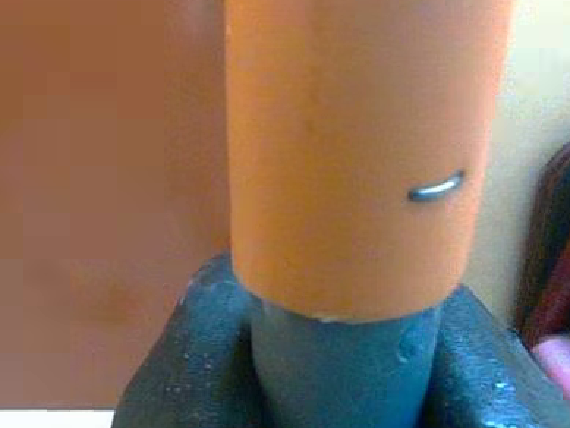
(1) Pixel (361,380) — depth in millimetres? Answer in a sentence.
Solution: From where the picture was taken, pixel (361,380) is about 59 millimetres away.
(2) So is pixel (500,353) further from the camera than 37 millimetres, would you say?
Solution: Yes
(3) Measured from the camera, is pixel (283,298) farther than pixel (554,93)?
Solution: No
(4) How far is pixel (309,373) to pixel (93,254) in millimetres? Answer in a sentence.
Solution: The distance separating pixel (309,373) and pixel (93,254) is roughly 934 millimetres.
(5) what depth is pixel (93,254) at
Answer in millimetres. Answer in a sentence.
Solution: The estimated depth of pixel (93,254) from the camera is 940 millimetres.
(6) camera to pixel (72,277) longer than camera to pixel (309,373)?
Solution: Yes
